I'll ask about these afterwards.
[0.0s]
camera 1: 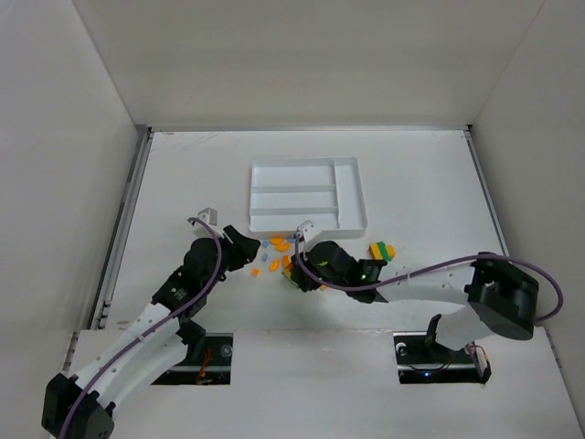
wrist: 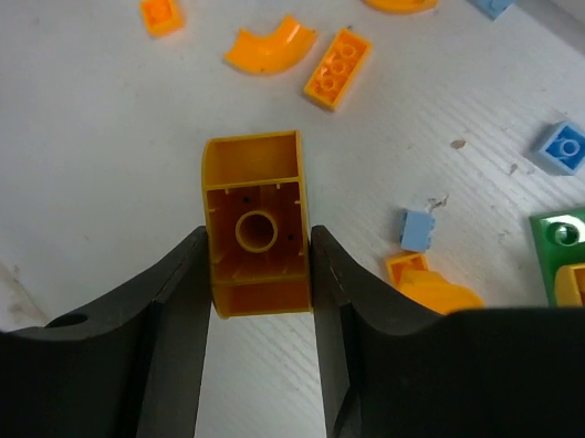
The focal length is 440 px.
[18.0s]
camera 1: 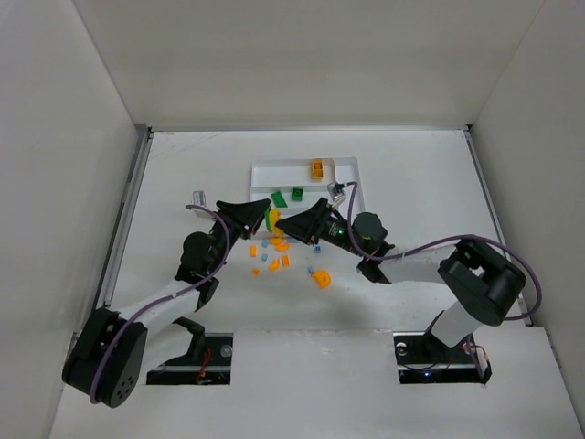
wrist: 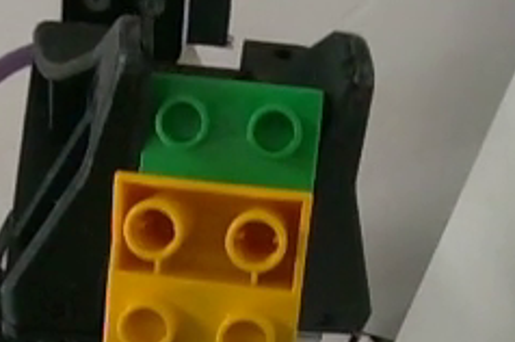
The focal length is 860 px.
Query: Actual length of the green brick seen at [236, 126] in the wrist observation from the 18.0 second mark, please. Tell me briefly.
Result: 28 millimetres.
